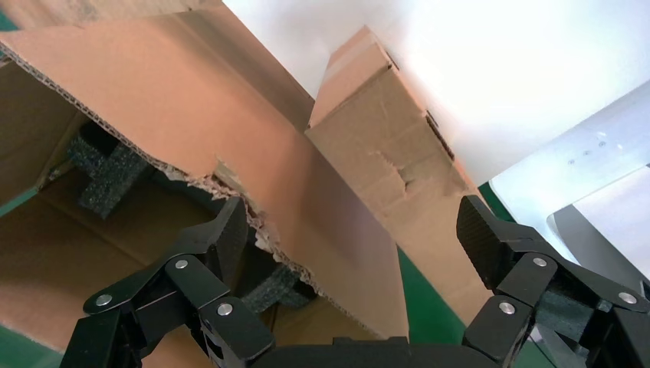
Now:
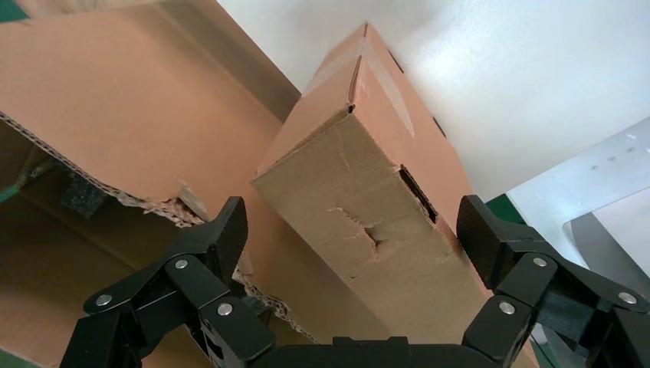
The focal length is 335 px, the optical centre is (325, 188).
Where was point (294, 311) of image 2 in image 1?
[317, 276]
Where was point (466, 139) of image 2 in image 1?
[457, 127]
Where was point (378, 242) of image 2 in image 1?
[407, 182]
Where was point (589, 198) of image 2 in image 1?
[568, 191]
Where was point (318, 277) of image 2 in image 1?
[333, 253]
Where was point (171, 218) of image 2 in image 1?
[210, 190]
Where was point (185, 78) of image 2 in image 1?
[205, 77]
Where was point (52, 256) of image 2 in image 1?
[72, 254]
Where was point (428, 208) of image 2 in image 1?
[447, 149]
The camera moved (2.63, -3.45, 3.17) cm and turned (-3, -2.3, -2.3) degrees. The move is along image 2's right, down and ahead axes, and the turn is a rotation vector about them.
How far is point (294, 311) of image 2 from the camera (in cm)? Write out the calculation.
Match in image 1: (317, 276)
Lens distortion: small
Corrected for the turn = (317, 276) rotated by (3, 2.3, 2.3) degrees = (327, 257)
Shift in y = 257 - 311 = -54 px
Pixels from centre = 257 - 188 = 69 px
Depth = (focal length * move down - pixels from centre * move ahead) / shift = (335 * (-3.45) - 69 * 3.17) / (-54) = (-1155.75 - 218.73) / (-54) = -1374.48 / (-54) = 25.5 cm
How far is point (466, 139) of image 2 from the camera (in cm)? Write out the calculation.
Match in image 1: (457, 127)
Lens distortion: small
Corrected for the turn = (457, 127) rotated by (3, 2.3, 2.3) degrees = (477, 113)
Shift in y = 113 - 139 = -26 px
Pixels from centre = 113 - 188 = -75 px
Depth = (focal length * move down - pixels from centre * move ahead) / shift = (335 * (-3.45) - (-75) * 3.17) / (-26) = (-1155.75 - (-237.75)) / (-26) = -918 / (-26) = 35.3 cm
